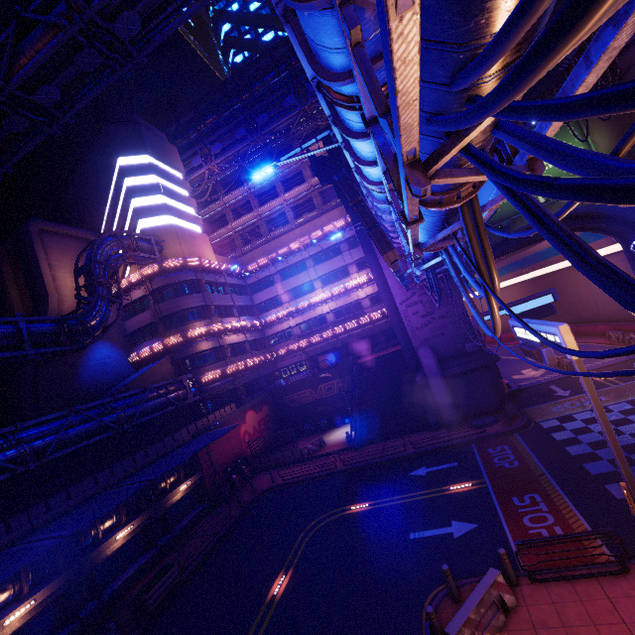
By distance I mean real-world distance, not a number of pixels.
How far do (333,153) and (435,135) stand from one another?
28.3 metres

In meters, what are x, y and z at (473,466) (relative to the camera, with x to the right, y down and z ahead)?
(8.68, 8.30, 17.64)

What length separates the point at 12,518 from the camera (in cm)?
1466

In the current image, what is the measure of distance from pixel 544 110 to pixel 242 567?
68.7 ft

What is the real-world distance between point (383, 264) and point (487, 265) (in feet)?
63.9

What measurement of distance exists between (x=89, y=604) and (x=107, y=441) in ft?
26.1

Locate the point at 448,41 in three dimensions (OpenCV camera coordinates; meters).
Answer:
(1.03, -2.17, 2.49)

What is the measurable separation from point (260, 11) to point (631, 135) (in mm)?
96688

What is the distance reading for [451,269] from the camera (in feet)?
34.9

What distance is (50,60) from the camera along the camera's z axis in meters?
13.3

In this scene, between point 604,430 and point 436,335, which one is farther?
point 436,335

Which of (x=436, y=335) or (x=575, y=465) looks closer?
(x=575, y=465)

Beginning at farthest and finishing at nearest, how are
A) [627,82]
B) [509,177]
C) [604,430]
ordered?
1. [604,430]
2. [509,177]
3. [627,82]

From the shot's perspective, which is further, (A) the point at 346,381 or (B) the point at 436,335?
(A) the point at 346,381

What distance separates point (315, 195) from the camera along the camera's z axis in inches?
1924

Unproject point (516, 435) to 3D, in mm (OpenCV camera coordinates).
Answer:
(12110, 7157, 19328)

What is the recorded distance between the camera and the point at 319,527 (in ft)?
57.0

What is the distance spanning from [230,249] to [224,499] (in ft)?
130

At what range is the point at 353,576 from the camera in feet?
42.5

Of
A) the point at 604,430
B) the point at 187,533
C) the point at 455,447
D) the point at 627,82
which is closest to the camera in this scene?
the point at 627,82

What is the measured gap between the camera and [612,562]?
9148mm

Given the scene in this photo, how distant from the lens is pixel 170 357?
105 ft

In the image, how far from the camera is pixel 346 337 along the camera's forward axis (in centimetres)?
4050
